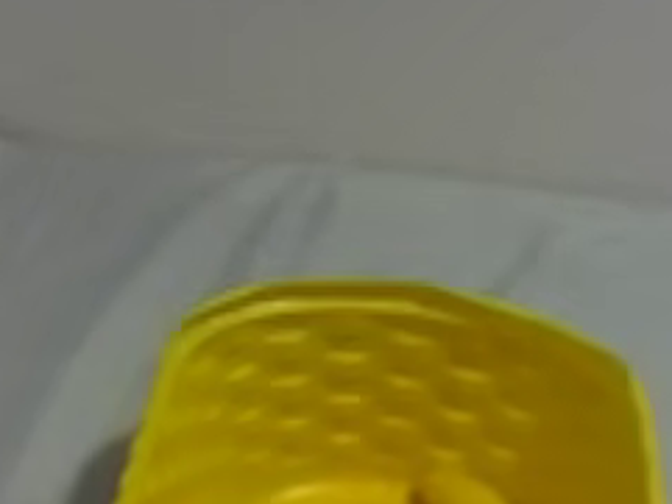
what is distance between pixel (32, 48) and pixel (296, 168)
A. 21.6 cm
B. 10.0 cm
Answer: A.
Pixel (32, 48) vs the basket @ (302, 396), which is nearer the lens?
A. the basket @ (302, 396)
B. pixel (32, 48)
Answer: A.
Is pixel (87, 32) nearer the camera than pixel (344, 469), or is it the reverse?
A. pixel (344, 469)
B. pixel (87, 32)
Answer: A.
Which of these two is further from the camera: pixel (260, 410), pixel (90, 249)?
A. pixel (260, 410)
B. pixel (90, 249)
Answer: B.
Find the distance between pixel (296, 168) and the camera.
A. 48.8 cm
B. 72.9 cm
C. 108.8 cm
D. 162.5 cm
Answer: B.
